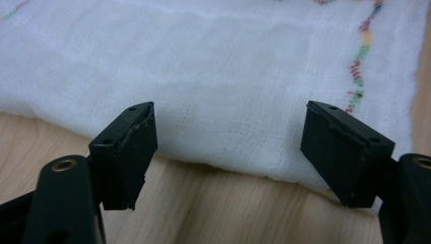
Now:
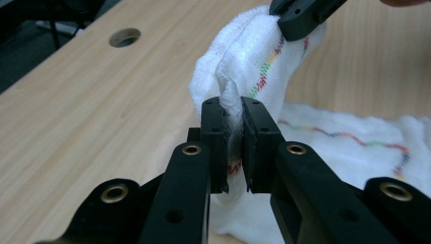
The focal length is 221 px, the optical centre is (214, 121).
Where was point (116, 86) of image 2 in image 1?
out of view
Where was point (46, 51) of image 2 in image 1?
out of view
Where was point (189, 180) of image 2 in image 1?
on the gripper
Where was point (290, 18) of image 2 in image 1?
moved
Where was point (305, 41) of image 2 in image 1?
moved
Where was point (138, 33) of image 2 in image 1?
out of view
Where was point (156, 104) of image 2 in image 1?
out of view
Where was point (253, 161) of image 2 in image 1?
on the gripper
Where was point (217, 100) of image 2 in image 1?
moved
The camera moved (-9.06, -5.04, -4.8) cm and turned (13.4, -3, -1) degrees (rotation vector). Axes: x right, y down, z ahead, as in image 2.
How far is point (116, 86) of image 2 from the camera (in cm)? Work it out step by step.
Same point in image 1: out of view, so can't triangulate
Estimated depth ≈ 27.3 cm
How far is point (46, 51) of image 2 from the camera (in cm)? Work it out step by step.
Same point in image 1: out of view, so can't triangulate
Estimated depth ≈ 144.3 cm
